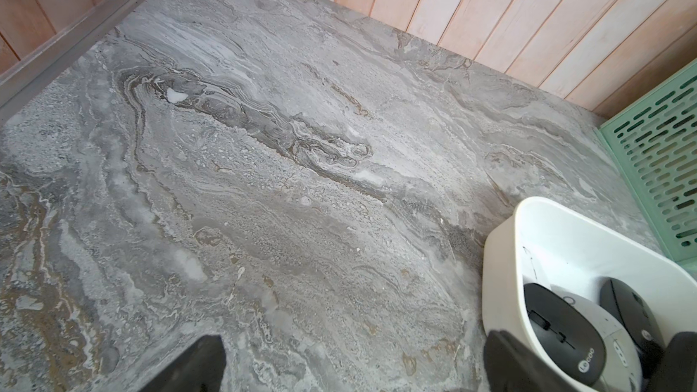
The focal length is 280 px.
The distance from the fingertips to the slim black mouse near 624,304 is 36.2 cm.
Distance from the fingertips to the storage box near 582,254: 33.8 cm.
